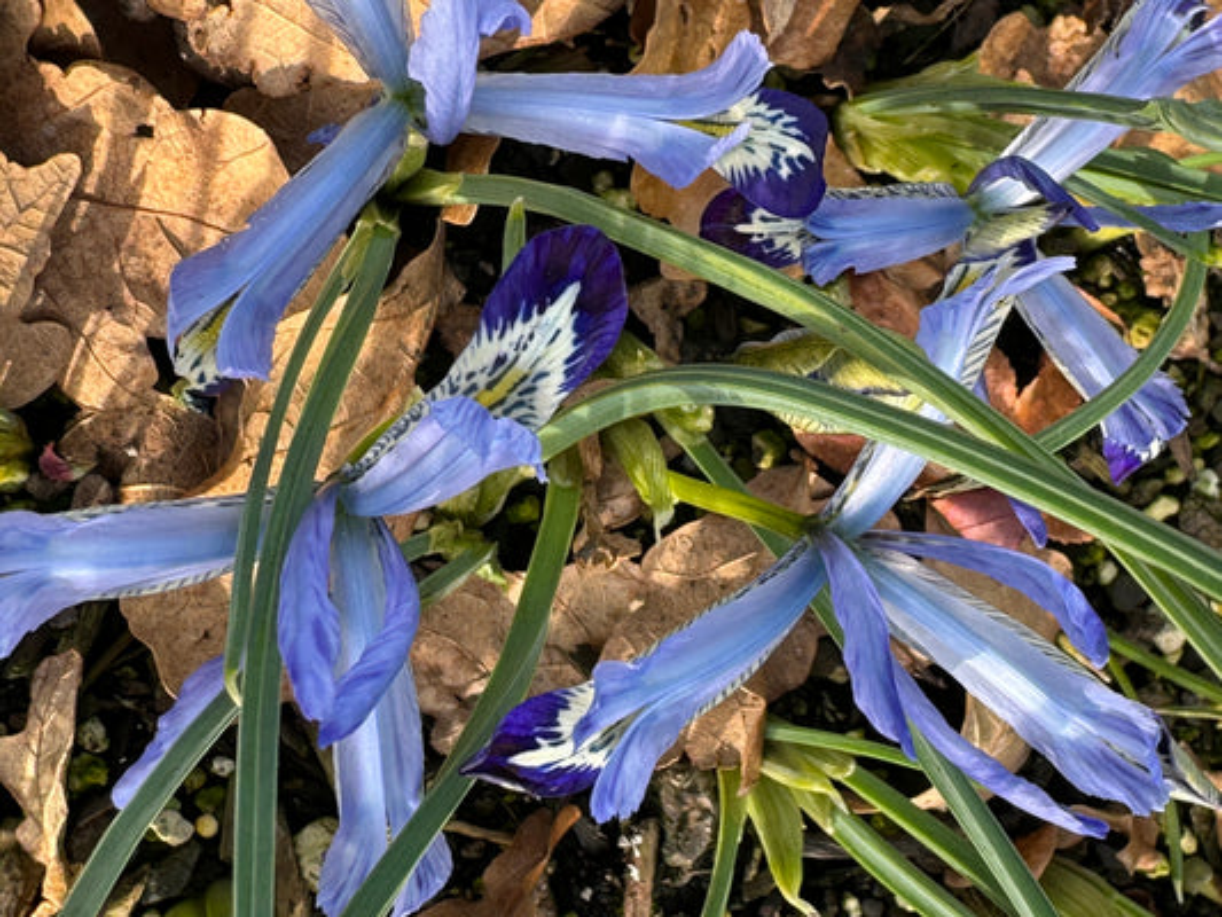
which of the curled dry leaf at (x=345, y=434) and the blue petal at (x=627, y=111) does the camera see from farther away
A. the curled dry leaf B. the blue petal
A

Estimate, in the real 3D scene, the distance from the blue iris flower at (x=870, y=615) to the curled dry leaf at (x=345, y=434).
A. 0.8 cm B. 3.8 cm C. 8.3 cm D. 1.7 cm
C

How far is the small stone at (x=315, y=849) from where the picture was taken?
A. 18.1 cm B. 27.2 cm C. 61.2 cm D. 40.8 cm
B

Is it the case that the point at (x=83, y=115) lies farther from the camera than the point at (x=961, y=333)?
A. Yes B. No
A

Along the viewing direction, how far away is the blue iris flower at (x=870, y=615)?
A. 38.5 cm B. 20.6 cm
B

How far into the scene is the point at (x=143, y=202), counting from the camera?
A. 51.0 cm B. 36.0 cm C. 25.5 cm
C

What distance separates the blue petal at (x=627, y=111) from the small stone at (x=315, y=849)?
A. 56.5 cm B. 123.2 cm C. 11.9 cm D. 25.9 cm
C

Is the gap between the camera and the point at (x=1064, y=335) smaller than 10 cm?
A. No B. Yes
A

